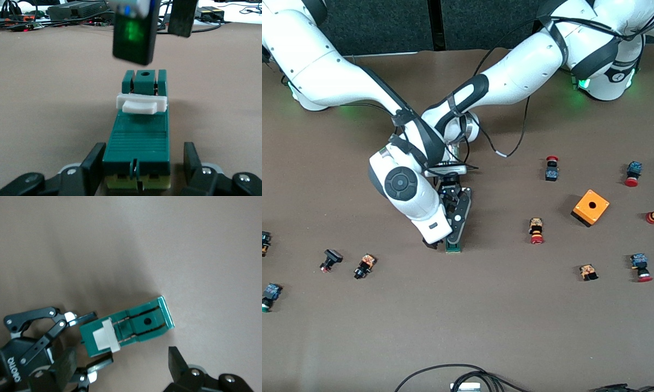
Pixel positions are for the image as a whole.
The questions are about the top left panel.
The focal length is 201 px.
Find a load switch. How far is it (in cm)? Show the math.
Pixel: (138, 137)
Endpoints: (110, 131), (168, 130)
Span in pixels = sqrt((168 - 110)^2 + (131 - 130)^2) = 58 px
Actual span: about 4.3 cm
Distance = focal length * actual span / span in pixels = 201 * 4.3 / 58 = 14.9 cm
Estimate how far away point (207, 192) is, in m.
0.089
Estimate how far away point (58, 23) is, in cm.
61.9
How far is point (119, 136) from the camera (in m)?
0.145
